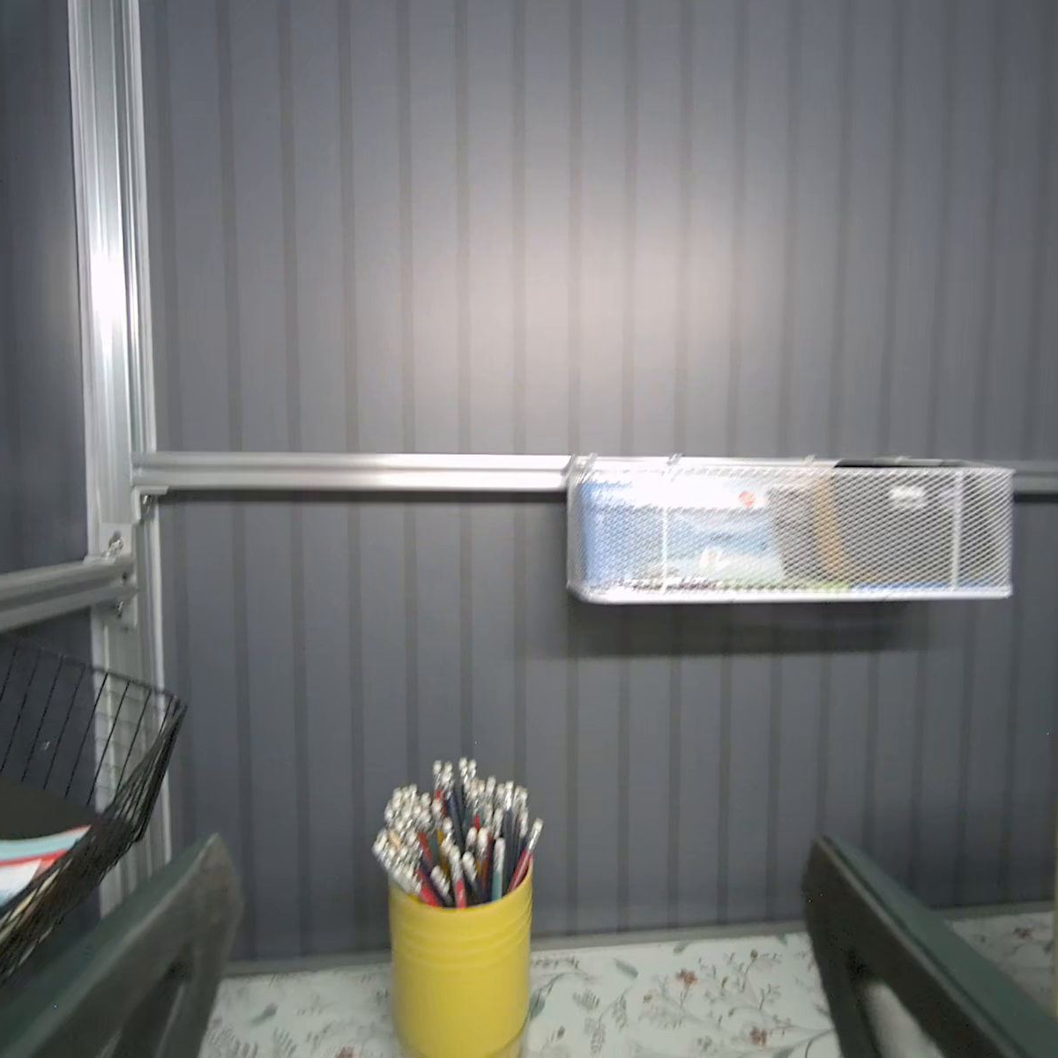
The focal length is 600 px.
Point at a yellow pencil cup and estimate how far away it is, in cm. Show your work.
Location: (461, 953)
Endpoints: (392, 963), (529, 963)
Span in the image = 529 - 392 = 137 px
Actual span ≈ 10.0 cm
Distance = focal length * actual span / span in the image = 600 * 10.0 / 137 = 43.8 cm
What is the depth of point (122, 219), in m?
0.499
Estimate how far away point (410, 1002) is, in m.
0.434
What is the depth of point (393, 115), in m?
0.531
